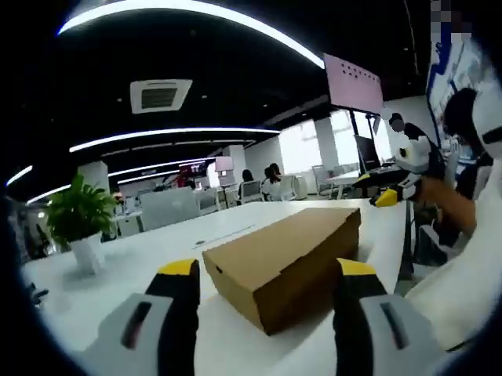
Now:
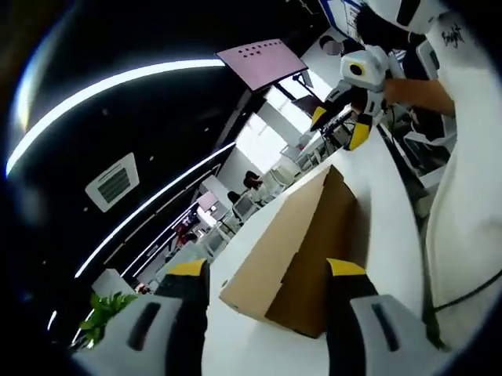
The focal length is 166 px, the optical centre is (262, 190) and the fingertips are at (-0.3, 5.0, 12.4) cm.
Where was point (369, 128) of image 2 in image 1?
[399, 197]
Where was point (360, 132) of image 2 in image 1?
[388, 196]
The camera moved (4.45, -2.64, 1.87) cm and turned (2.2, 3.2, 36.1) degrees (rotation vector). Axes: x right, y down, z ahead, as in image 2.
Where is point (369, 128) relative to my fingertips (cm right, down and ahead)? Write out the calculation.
Match in image 1: (399, 197)
Lens distortion: too large to triangulate
Estimated depth ≈ 20.2 cm
Right of the camera ≈ 16.4 cm
Down from the camera ≈ -9.5 cm
Offset = (right, down, depth) - fingertips = (16.4, -9.5, 20.2) - (-0.3, 5.0, 12.4) = (16.7, -14.5, 7.8) cm
If I closed now, would that point be between the fingertips? no
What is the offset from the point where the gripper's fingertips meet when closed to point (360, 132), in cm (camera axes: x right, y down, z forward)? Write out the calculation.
Match in image 1: (388, 196)
Lens distortion: too large to triangulate
Estimated depth ≈ 20.6 cm
Right of the camera ≈ 14.6 cm
Down from the camera ≈ -8.6 cm
Offset = (right, down, depth) - fingertips = (14.6, -8.6, 20.6) - (-0.3, 5.0, 12.4) = (14.9, -13.6, 8.2) cm
If I closed now, would that point be between the fingertips? no
